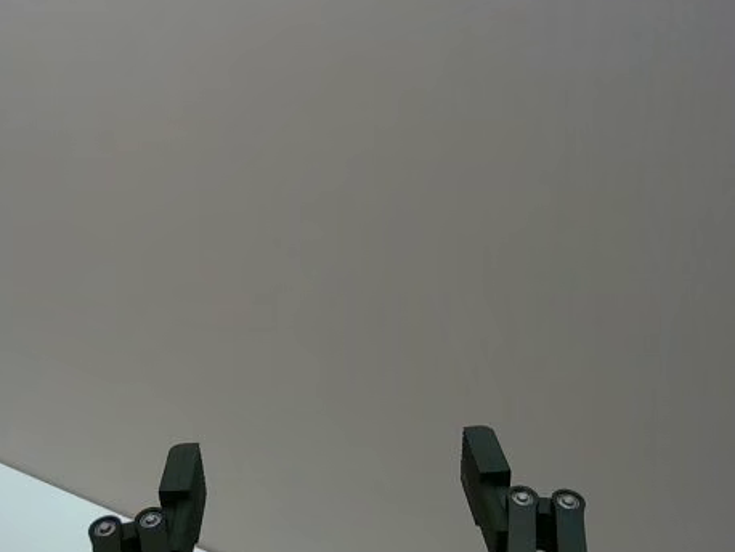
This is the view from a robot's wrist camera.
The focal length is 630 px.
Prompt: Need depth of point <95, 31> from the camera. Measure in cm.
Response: Approximately 40.4 centimeters.

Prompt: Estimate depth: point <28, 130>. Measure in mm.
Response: Approximately 448 millimeters.

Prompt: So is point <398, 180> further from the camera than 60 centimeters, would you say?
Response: No.

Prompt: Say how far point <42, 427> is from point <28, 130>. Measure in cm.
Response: Approximately 24.6 centimeters.

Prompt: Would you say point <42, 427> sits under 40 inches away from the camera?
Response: Yes.

